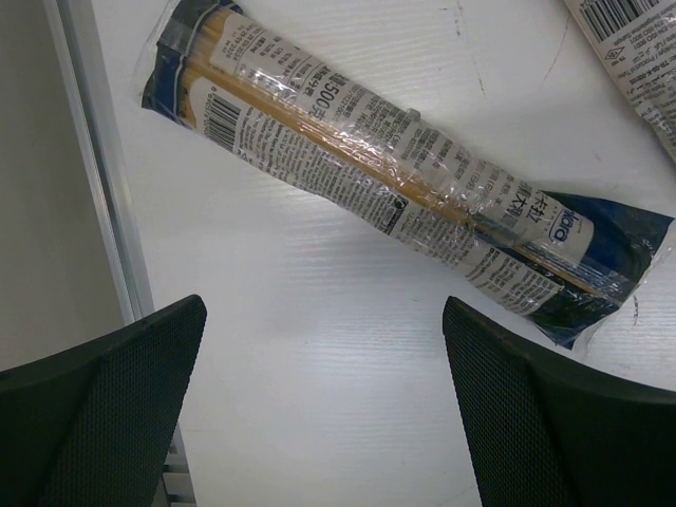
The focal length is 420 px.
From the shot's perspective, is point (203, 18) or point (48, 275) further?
point (48, 275)

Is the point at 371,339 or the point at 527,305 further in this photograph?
the point at 371,339

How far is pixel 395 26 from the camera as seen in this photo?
8.64 inches

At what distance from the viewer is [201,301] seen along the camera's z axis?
0.146 meters

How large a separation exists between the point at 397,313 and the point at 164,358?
16.4cm

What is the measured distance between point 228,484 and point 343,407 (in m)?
0.119

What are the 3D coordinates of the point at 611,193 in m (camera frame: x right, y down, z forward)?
(0.144, -0.034, 0.217)

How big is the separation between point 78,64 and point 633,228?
13.62 inches

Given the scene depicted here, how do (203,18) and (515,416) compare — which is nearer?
(515,416)

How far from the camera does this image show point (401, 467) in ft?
0.919

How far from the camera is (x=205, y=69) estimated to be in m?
0.209

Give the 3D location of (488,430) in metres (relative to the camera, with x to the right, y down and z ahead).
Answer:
(0.037, 0.043, 0.102)

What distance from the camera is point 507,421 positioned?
0.090 metres

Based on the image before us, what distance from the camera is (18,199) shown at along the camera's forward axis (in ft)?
0.899

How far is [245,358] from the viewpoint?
0.284 meters

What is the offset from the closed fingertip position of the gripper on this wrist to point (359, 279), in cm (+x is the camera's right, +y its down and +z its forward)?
(1.9, -0.3, 10.5)

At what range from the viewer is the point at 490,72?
0.215 metres

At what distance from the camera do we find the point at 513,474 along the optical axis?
3.44 inches

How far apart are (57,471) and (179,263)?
0.703ft

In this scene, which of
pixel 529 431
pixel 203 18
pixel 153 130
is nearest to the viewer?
pixel 529 431

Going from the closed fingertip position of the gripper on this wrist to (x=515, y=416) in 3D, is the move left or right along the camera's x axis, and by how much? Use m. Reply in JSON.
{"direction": "right", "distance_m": 0.043}

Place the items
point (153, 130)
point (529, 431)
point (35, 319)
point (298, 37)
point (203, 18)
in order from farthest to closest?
point (35, 319) > point (153, 130) > point (298, 37) > point (203, 18) > point (529, 431)

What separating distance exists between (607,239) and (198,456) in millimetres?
308

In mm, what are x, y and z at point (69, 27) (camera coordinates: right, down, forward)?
(-178, -152, 272)

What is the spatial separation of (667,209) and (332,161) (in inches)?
6.91

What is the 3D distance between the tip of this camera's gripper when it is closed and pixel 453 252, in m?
0.088

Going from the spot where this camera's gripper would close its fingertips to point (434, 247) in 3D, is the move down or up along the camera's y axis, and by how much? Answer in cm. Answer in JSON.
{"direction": "up", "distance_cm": 2.2}
